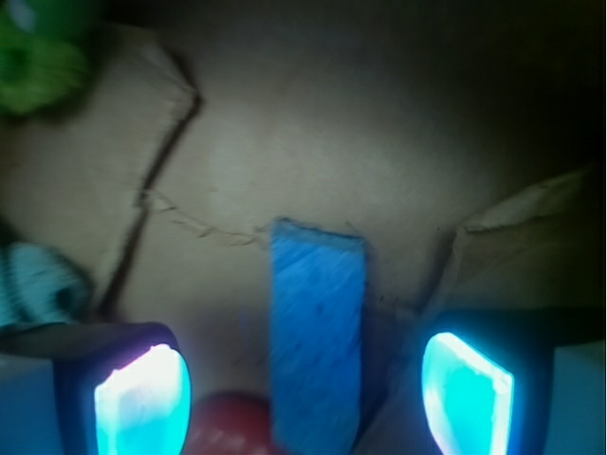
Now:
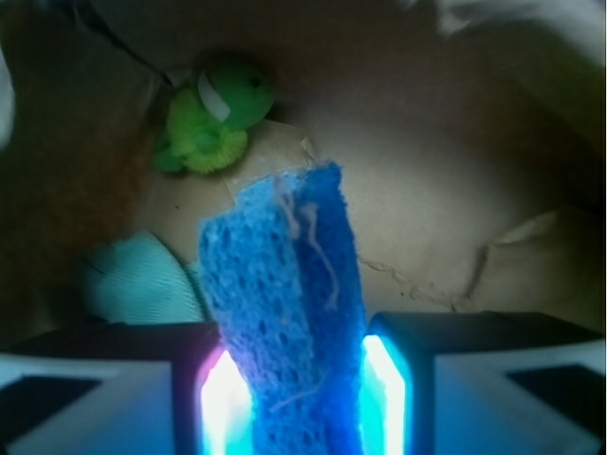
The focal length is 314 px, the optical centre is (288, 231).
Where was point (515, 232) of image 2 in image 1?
[503, 205]
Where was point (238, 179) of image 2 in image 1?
[83, 120]
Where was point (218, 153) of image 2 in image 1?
[28, 80]
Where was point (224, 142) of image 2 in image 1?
[34, 63]
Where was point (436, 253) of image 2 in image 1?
[374, 236]
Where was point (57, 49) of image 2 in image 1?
out of view
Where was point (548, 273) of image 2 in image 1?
[550, 272]
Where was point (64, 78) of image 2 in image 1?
out of view
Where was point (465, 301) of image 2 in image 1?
[414, 313]
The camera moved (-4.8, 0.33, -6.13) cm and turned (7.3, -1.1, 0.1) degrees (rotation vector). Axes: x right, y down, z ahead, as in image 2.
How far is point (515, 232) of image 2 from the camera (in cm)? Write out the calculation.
In image 1: (503, 205)
Lens distortion: too large to triangulate
Depth ≈ 15.8 cm
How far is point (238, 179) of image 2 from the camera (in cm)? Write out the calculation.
In image 1: (83, 120)
Lens distortion: too large to triangulate
Depth ≈ 18.6 cm
